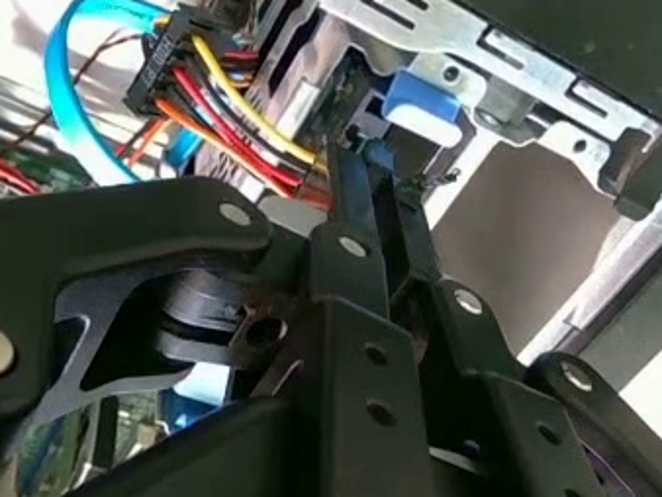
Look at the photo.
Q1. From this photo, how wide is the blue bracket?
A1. Just about 0.011 m.

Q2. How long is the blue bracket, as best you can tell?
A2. Around 0.017 m long.

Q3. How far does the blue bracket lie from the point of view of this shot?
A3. Around 0.161 m.

